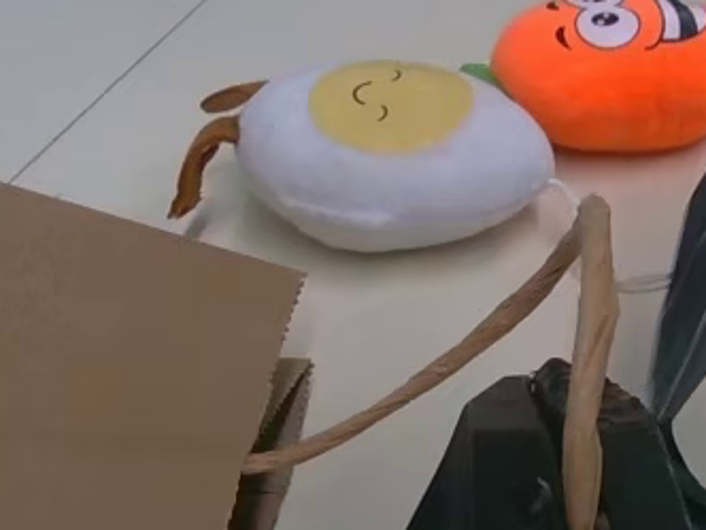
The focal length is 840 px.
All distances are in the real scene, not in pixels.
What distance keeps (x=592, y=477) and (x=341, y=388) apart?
0.510 feet

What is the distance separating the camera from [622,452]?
6.7 cm

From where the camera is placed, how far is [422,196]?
0.236m

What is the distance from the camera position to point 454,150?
0.777 feet

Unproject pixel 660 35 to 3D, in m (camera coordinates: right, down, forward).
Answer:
(0.098, -0.074, 0.264)

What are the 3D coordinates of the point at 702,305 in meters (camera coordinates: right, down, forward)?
(0.054, 0.006, 0.123)

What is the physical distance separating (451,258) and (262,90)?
0.253ft

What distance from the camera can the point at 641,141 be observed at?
0.276 metres

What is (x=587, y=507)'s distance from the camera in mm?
63

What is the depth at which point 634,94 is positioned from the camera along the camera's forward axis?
10.39 inches

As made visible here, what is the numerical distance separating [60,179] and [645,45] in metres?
0.205

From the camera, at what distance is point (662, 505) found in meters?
0.062

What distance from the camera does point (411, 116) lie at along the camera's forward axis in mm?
245

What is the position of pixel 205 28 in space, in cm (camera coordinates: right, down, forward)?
(-6.7, -11.0, 41.5)

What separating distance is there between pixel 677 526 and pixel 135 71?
361 millimetres

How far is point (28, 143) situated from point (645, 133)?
22.9cm

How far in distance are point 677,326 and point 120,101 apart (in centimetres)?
28.7

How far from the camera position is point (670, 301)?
0.419ft
